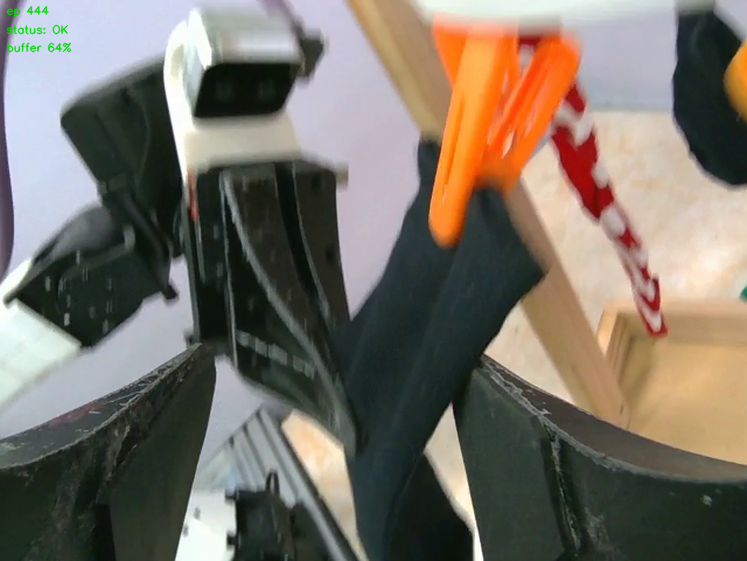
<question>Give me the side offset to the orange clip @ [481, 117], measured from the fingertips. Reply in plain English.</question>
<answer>Close to 0.038 meters to the right.</answer>
